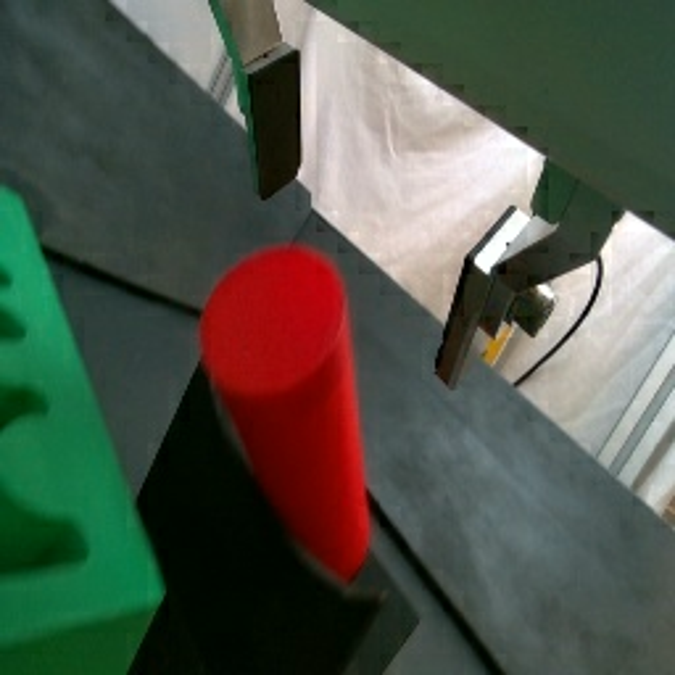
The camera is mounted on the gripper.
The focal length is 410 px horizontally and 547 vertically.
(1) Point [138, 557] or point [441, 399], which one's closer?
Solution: point [138, 557]
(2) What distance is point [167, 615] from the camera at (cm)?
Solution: 17.8 centimetres
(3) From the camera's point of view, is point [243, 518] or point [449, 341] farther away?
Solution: point [243, 518]
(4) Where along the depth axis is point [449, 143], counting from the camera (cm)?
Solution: 68.4 centimetres
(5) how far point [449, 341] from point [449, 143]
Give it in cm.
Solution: 63.0 centimetres
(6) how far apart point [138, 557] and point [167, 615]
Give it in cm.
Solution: 7.1 centimetres
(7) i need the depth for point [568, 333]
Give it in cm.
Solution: 50.8 centimetres
